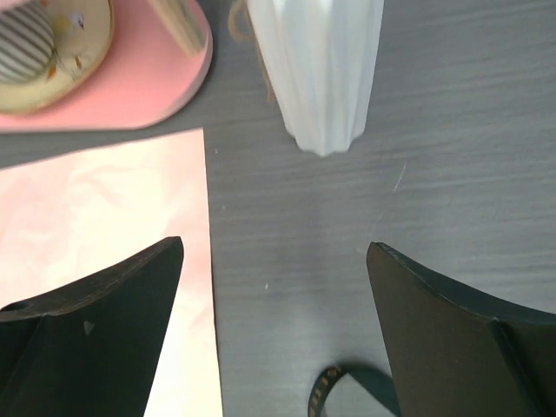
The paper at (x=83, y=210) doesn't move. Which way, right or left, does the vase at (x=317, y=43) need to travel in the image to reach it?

Left.

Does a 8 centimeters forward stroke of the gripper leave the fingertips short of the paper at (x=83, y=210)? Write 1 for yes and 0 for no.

1

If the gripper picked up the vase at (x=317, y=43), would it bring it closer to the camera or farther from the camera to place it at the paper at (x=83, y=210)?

Farther.

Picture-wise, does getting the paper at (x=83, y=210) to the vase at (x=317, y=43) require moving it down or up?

Up.

